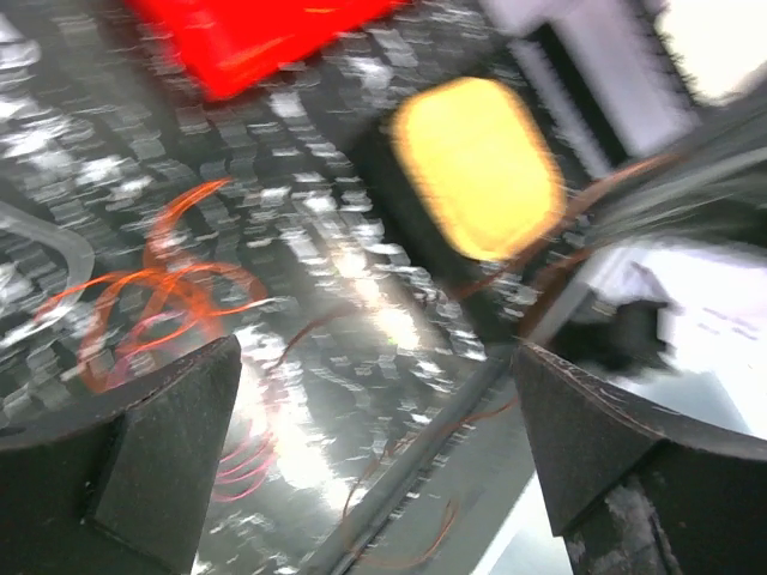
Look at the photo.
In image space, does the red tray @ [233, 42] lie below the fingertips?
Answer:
no
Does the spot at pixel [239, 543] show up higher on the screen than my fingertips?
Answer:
no
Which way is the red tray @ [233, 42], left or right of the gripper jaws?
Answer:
left
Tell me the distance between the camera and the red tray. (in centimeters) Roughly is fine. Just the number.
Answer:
44
